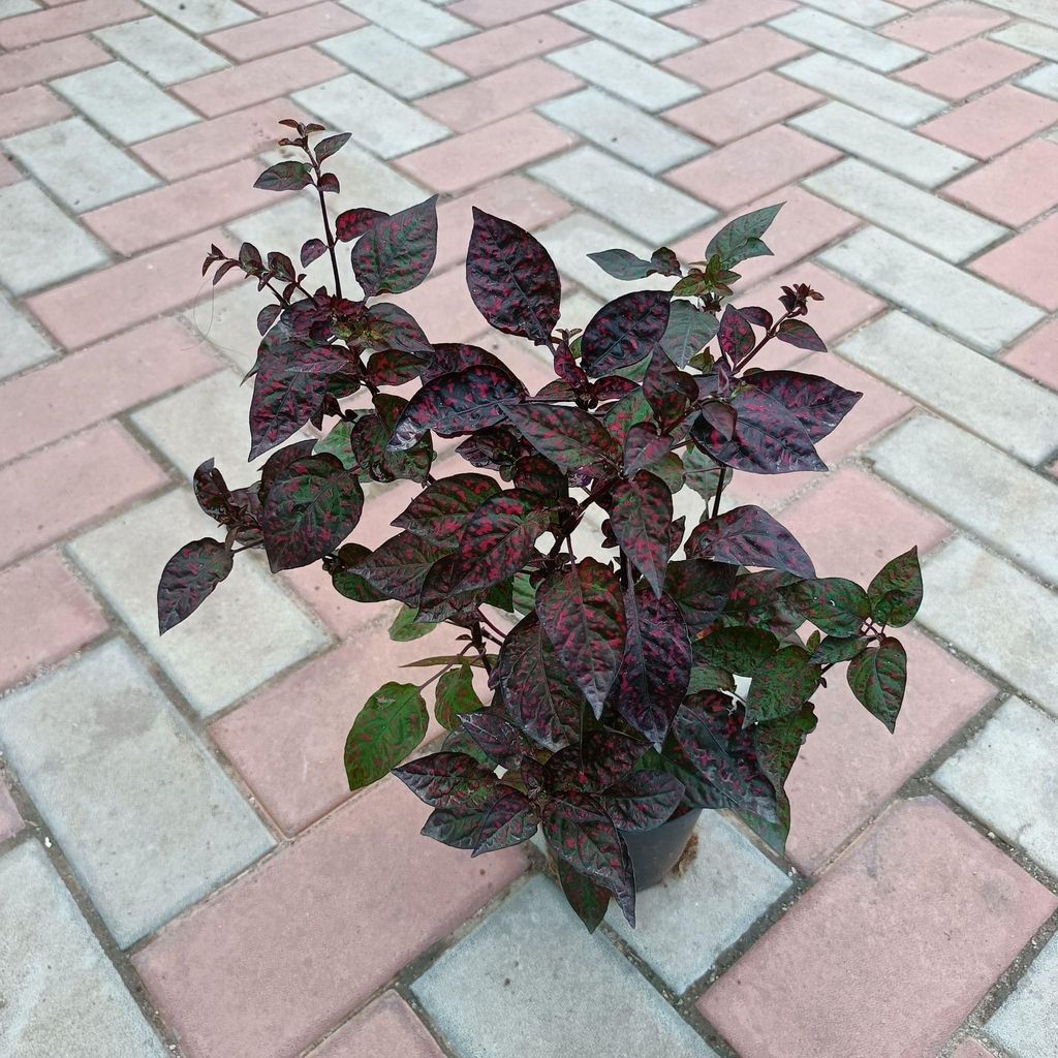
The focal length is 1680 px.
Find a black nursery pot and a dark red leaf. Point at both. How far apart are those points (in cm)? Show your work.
Black nursery pot: pixel (659, 848), depth ≈ 100.1 cm
Dark red leaf: pixel (585, 625), depth ≈ 75.1 cm
Offset across the image ≈ 15.6 cm
Depth offset = 100.1 - 75.1 = 25.0 cm
Total distance = sqrt(offset across the image^2 + depth offset^2) = sqrt(15.6^2 + 25.0^2) = 29.5 cm
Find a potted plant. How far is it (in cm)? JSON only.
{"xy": [520, 509], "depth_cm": 75.9}
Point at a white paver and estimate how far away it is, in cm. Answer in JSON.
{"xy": [220, 622], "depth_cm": 122.9}
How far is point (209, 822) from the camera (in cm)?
110.0
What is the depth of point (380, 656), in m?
1.20
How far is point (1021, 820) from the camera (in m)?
1.10
